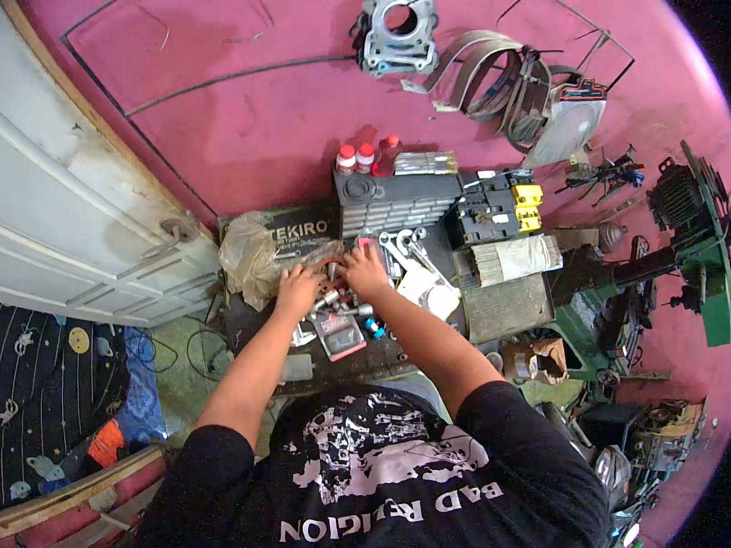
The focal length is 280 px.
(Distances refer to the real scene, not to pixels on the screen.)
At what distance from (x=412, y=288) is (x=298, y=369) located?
361mm

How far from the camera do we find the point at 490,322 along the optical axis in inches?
30.61

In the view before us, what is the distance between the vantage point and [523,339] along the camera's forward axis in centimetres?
149.4

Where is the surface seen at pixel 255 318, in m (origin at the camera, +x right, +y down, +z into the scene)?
(-0.292, 0.119, 0.705)

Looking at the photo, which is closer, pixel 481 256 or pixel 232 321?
pixel 232 321

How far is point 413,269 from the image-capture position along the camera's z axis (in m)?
0.760

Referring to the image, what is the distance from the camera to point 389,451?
0.278m

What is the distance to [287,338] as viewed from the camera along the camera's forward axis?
1.702ft

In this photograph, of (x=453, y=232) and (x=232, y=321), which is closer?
(x=232, y=321)

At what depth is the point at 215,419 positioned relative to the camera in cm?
30.4

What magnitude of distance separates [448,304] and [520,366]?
2.857ft

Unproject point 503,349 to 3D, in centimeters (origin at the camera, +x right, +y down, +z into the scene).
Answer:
(86.3, 45.7, 155.6)

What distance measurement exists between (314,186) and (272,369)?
19.98 inches

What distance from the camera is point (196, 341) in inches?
52.39

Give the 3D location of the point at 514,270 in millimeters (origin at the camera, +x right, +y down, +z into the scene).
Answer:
(443, -11, 750)

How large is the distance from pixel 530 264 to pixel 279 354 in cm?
74.0

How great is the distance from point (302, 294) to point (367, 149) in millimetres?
337

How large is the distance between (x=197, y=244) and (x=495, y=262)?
85.9 cm

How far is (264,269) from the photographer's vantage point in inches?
26.71

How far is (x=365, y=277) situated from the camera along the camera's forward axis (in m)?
0.592
